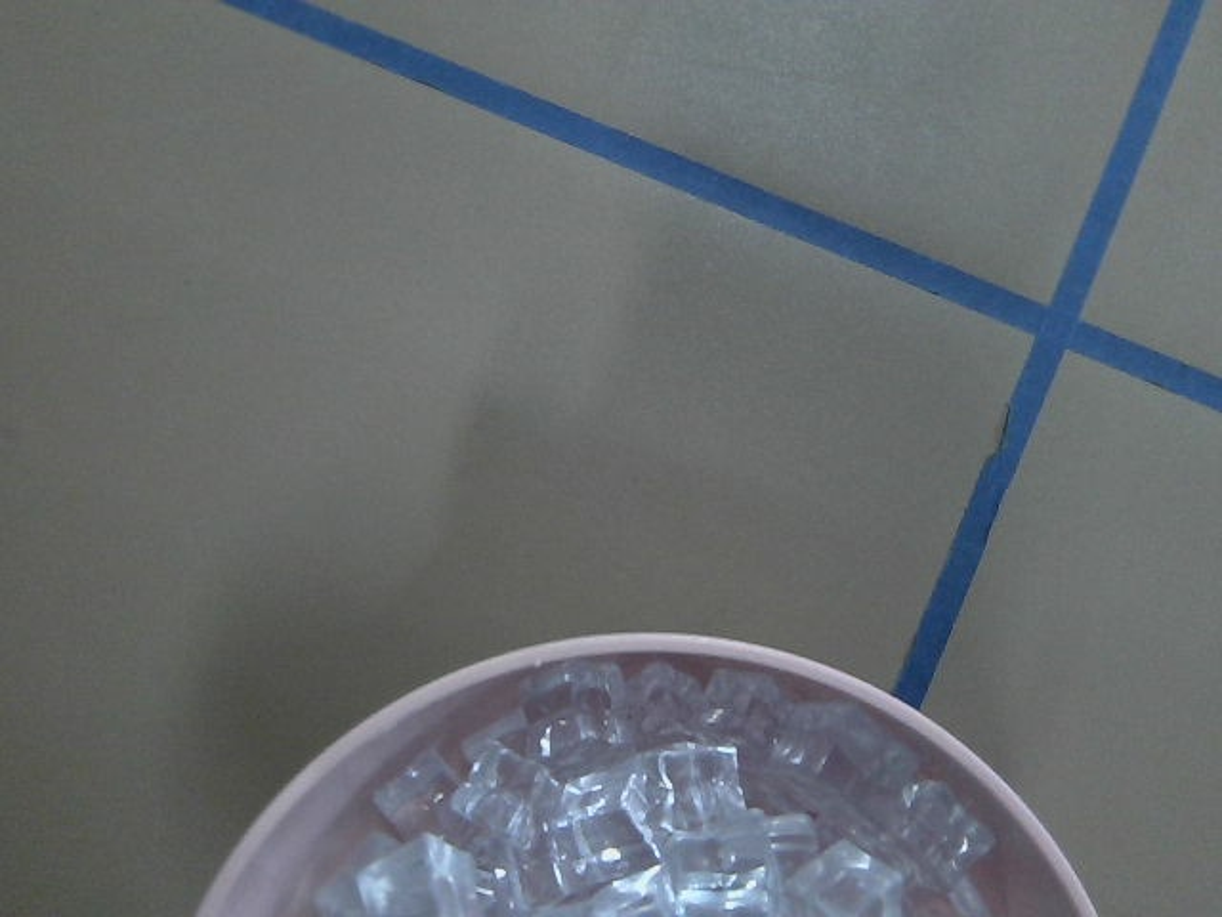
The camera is 10.8 inches above the work surface.
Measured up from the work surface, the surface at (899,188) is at 0.0 inches.
